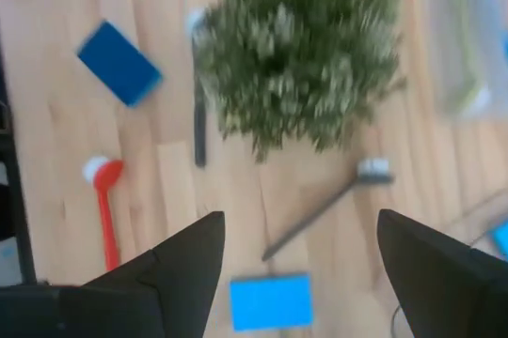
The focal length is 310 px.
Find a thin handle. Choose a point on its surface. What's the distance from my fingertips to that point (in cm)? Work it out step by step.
Where the fingertips would meet: at (304, 223), depth ≈ 10.9 cm
Thin handle: at (306, 223), depth ≈ 40.3 cm
Ahead = object depth − fingertip depth = 40.3 − 10.9 = 29.4 cm
Right of the fingertips ≈ 3.1 cm
Down from the fingertips ≈ 5.1 cm
Straight-line distance = √(ahead² + right² + down²) = √(29.4² + 3.1² + 5.1²) = 30.0 cm
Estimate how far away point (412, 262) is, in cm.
8.4
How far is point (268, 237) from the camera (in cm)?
40.6
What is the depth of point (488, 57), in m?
0.391
